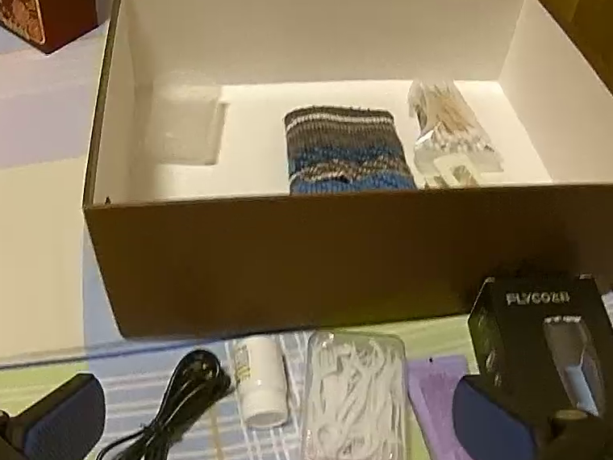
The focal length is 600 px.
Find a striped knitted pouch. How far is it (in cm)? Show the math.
Position in the image: (347, 148)
Opposite edges: (287, 151), (402, 147)
Apparent size = sqrt((402 - 287)^2 + (151 - 147)^2) = 115 px
Actual size ≈ 8.6 cm
Depth = focal length * actual size / apparent size = 600 * 8.6 / 115 = 44.9 cm
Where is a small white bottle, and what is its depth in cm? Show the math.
Position in the image: (262, 382)
Opposite edges: (255, 337), (267, 429)
Apparent size = sqrt((267 - 255)^2 + (429 - 337)^2) = 93 px
Actual size ≈ 5.2 cm
Depth = focal length * actual size / apparent size = 600 * 5.2 / 93 = 33.5 cm
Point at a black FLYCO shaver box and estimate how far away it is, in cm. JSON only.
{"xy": [552, 354], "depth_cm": 31.4}
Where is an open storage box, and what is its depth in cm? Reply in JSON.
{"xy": [360, 249], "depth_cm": 30.8}
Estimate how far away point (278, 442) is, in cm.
32.2
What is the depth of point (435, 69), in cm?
52.1
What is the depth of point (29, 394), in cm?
32.9
